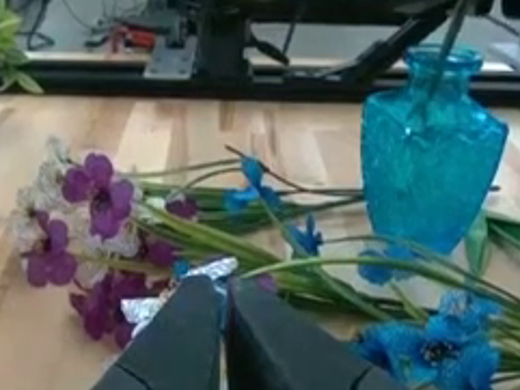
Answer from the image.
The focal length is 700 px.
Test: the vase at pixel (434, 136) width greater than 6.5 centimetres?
Yes
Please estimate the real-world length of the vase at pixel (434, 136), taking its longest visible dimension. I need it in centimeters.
12.3 centimetres
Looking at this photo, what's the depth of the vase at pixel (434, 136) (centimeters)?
41.5 centimetres
